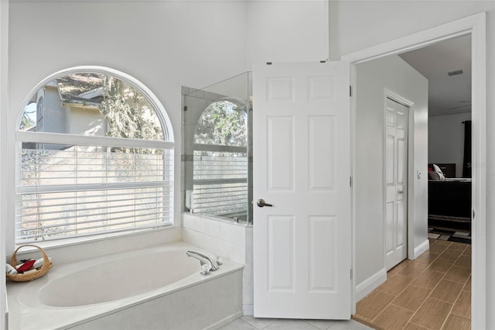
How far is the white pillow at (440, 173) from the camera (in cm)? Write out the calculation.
Edges: (433, 163), (444, 180)
True size: about 40.4 cm
Size in the image = sqrt((444 - 433)^2 + (180 - 163)^2) = 20 px
Focal length: about 290 px
Depth = focal length * true size / size in the image = 290 * 40.4 / 20 = 585.8 cm
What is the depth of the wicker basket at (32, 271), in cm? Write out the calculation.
Edges: (8, 264), (52, 264)
True size: about 30.9 cm
Size in the image = 52 - 8 = 44 px
Depth = focal length * true size / size in the image = 290 * 30.9 / 44 = 203.7 cm
